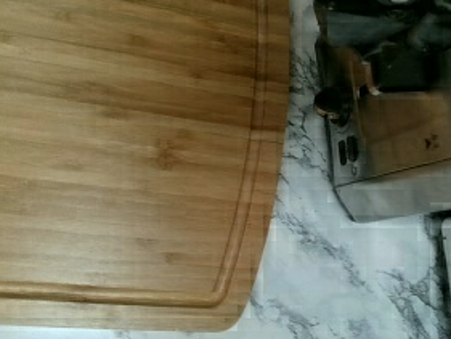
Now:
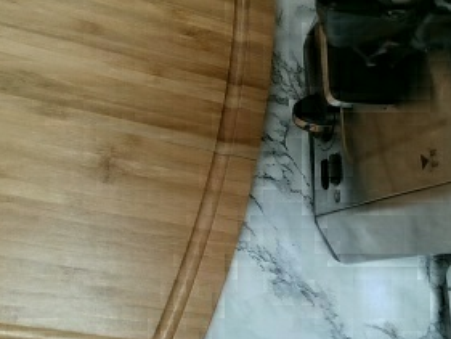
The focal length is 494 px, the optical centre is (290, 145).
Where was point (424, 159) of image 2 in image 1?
[428, 142]
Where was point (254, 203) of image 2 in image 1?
[281, 178]
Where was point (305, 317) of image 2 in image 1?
[329, 268]
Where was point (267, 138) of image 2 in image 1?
[289, 124]
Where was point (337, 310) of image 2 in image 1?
[354, 261]
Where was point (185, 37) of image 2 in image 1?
[217, 43]
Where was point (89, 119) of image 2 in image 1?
[145, 118]
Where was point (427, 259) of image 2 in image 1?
[425, 216]
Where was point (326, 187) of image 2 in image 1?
[344, 163]
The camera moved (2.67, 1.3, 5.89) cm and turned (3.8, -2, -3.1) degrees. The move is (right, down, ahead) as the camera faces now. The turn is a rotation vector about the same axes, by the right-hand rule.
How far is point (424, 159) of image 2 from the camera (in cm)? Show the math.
Match in image 1: (428, 142)
Lens distortion: small
With the camera's turn undone = (428, 142) rotated by (-3.8, 2, 3.1) degrees = (446, 183)
Parallax in y = 183 − 159 = 24 px
Pixels from centre = 183 − 145 = 38 px
Depth = (focal length × move down − pixels from centre × move ahead) / parallax = (494 × 1.3 − 38 × 5.89) / 24 = (642.2 − 223.82) / 24 = 418.38 / 24 = 17.4 cm
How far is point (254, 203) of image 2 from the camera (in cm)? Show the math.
Match in image 1: (281, 178)
Lens distortion: small
With the camera's turn undone = (281, 178) rotated by (-3.8, 2, 3.1) degrees = (296, 211)
Parallax in x = 296 − 254 = 42 px
Pixels from centre = 296 − 290 = 6 px
Depth = (focal length × move right − pixels from centre × move ahead) / parallax = (494 × 2.67 − 6 × 5.89) / 42 = (1318.98 − 35.34) / 42 = 1283.64 / 42 = 30.6 cm
